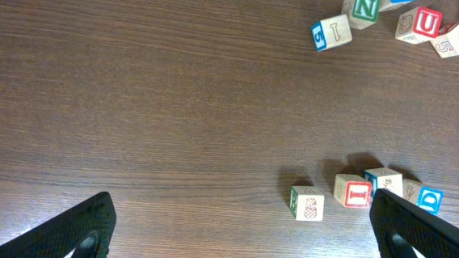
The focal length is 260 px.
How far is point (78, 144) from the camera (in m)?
0.30
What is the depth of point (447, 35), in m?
0.30
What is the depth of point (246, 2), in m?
0.31
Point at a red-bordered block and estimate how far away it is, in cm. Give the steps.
Position in the image: (358, 192)
Endpoints: (357, 181), (357, 207)
Size in pixels = 207 − 181 = 26 px
Real size ≈ 3.0 cm
Distance = focal length × real size / size in pixels = 260 × 3.0 / 26 = 30.0 cm
